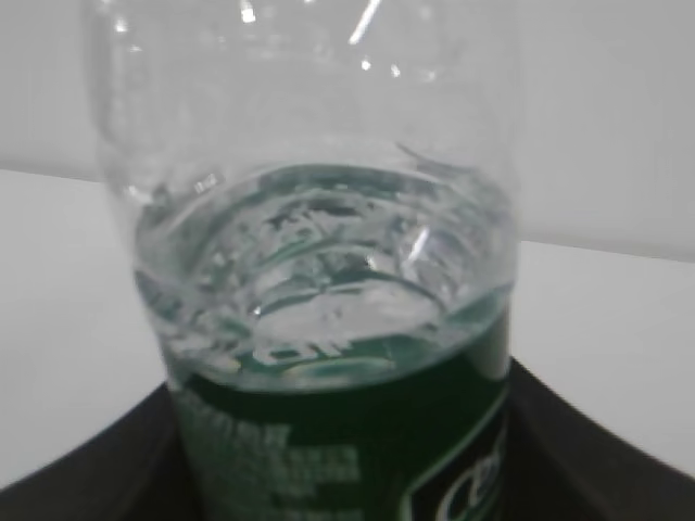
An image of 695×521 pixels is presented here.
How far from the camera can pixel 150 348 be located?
34.1cm

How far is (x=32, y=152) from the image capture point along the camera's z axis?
1.935ft

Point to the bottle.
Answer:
(326,325)

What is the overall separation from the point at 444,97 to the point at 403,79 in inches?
1.35

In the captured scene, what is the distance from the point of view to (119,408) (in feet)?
0.972

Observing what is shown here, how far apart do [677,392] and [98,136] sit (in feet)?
1.726

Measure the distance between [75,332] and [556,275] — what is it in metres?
0.341

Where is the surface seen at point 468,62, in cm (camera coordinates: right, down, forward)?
(8.6, -13.0, 38.8)

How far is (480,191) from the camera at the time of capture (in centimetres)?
42.9

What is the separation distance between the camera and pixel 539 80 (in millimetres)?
381

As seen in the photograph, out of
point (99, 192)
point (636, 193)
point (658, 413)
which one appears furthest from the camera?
point (99, 192)

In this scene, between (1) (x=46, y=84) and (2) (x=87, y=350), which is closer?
(2) (x=87, y=350)

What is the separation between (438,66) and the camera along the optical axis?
1.302 ft

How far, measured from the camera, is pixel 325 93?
0.425m

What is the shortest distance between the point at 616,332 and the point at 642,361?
28 mm

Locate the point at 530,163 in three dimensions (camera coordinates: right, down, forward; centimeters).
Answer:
(14.1, -6.1, 41.7)

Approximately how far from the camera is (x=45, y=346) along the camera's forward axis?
345 mm

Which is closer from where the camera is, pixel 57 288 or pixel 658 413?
pixel 658 413
